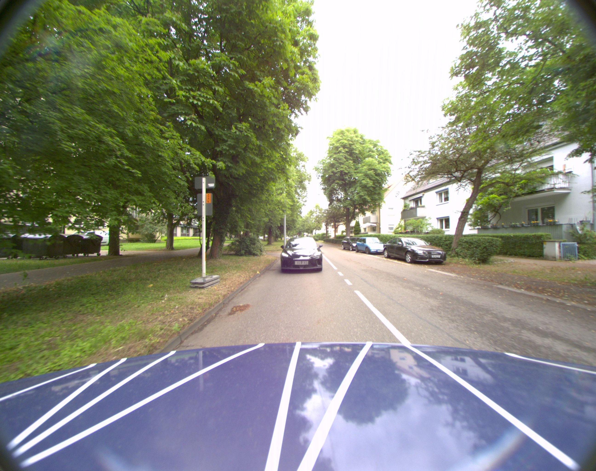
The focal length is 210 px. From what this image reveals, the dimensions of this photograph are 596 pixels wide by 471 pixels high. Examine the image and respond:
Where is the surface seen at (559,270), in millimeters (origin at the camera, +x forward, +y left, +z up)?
(8799, -10934, -1378)

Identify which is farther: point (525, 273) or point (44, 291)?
point (525, 273)

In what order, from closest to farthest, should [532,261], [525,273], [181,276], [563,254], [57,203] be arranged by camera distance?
[57,203]
[181,276]
[525,273]
[563,254]
[532,261]

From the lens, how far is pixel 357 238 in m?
22.5

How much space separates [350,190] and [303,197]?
15.9 m

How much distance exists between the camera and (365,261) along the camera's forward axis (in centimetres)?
1312

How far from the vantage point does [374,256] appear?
636 inches

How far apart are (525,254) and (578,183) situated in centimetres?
498

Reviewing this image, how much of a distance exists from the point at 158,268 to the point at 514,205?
75.6 ft

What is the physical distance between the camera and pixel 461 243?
11.4m

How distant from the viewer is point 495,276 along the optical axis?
839 cm

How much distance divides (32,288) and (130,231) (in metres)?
3.77

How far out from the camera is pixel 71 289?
226 inches

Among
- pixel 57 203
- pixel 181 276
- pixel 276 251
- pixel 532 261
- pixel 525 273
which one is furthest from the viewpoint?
pixel 276 251

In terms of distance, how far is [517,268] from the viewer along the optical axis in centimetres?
959

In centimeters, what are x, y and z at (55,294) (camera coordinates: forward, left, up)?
(532, 620, -144)

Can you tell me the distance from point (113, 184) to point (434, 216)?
88.2 feet

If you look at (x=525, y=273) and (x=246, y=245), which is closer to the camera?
(x=525, y=273)

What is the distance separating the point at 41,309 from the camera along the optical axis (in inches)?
170

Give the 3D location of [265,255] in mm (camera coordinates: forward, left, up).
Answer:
(15701, 2559, -1338)

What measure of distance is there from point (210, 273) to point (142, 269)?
3.45 metres

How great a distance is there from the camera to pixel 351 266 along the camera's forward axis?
1103cm

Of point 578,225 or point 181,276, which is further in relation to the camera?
point 578,225
